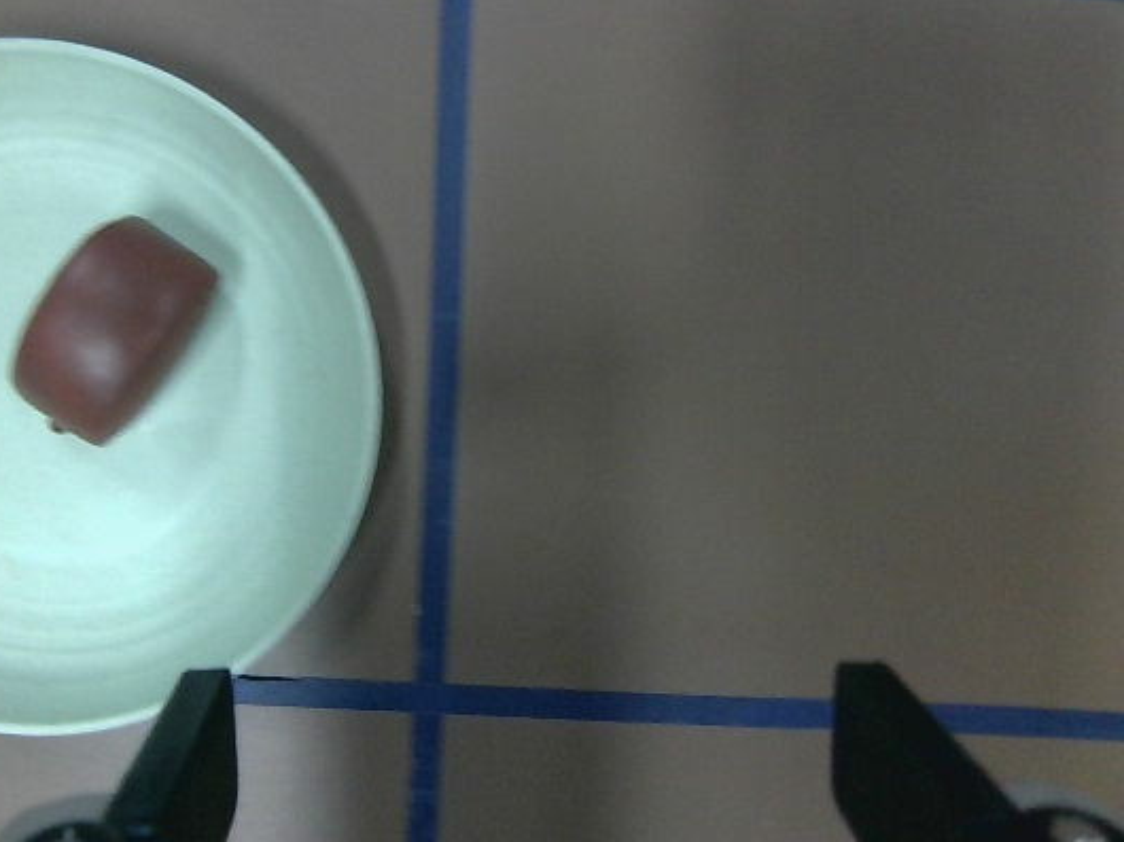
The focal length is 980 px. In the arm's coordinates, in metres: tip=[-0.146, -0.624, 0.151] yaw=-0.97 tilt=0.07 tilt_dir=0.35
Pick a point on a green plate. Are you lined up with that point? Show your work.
Green plate: pixel (5, 575)
Where the gripper would land: (482, 495)
Offset right in the picture ≈ -0.150 m
Offset up in the picture ≈ -0.023 m
Picture right, in the arm's axes = (cos(yaw), sin(yaw)) = (cos(-0.97), sin(-0.97)) = (0.565, -0.825)
Picture up, in the arm's axes = (-sin(yaw), cos(yaw)) = (0.825, 0.565)
Move = offset right · picture right + offset up · picture up = -0.150 · (0.565, -0.825) + (-0.023) · (0.825, 0.565) = (-0.104, 0.111) m
Goal = tip + move = (-0.146, -0.624) + (-0.104, 0.111) = (-0.250, -0.513) m
Distance to move = √((-0.104)² + 0.111²) = 0.152 m
Lined up (within 0.02 m)? 0.152 ≥ 0.02, so no
